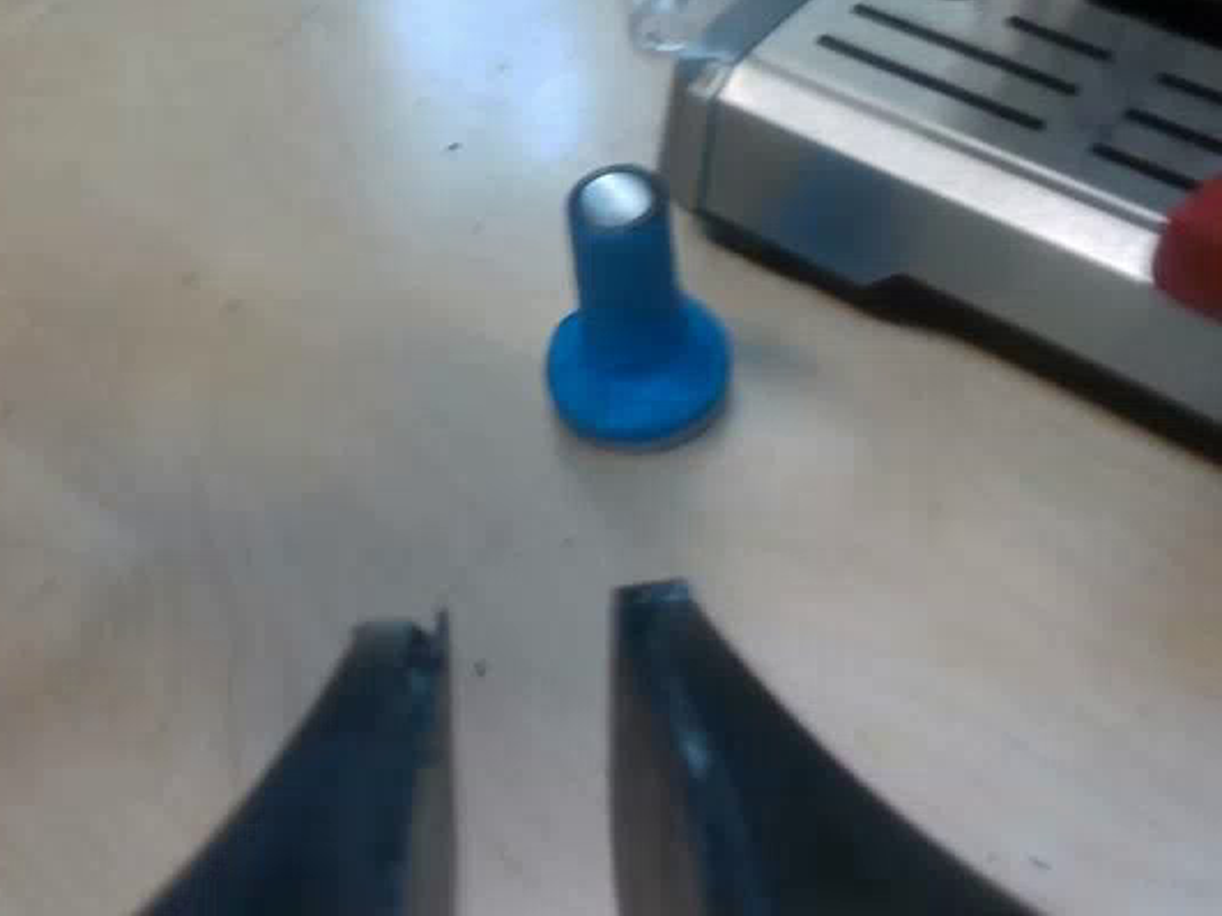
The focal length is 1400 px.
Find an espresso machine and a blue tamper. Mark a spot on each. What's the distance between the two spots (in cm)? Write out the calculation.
Espresso machine: pixel (946, 136), depth ≈ 35.0 cm
Blue tamper: pixel (636, 330), depth ≈ 35.5 cm
Difference in the image plane ≈ 9.0 cm
Depth difference = 35.5 - 35.0 = 0.5 cm
Distance = sqrt(difference in the image plane^2 + depth difference^2) = sqrt(9.0^2 + 0.5^2) = 9.0 cm
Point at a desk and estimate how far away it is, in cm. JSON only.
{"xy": [93, 272], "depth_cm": 45.7}
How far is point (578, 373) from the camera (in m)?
0.373
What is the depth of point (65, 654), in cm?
36.4
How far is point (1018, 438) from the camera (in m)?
0.357
